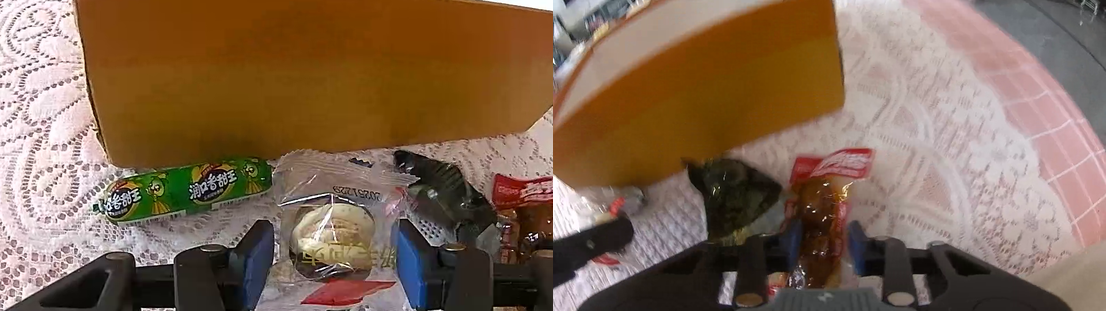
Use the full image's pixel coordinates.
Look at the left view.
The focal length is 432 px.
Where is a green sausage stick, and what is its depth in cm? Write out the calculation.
Pixel: (186, 192)
Opposite edges: (180, 167), (186, 212)
Apparent size = √((186 - 180)² + (212 - 167)²) = 45 px
Real size ≈ 2.0 cm
Distance = focal length × real size / apparent size = 432 × 2.0 / 45 = 19.2 cm
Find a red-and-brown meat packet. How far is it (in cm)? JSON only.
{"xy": [545, 203], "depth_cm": 22.8}
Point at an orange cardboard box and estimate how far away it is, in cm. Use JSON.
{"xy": [335, 70], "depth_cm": 18.2}
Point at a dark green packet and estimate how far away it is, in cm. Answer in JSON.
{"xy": [442, 190], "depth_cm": 22.7}
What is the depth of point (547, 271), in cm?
8.6
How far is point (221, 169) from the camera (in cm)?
19.5
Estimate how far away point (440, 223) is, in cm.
21.9
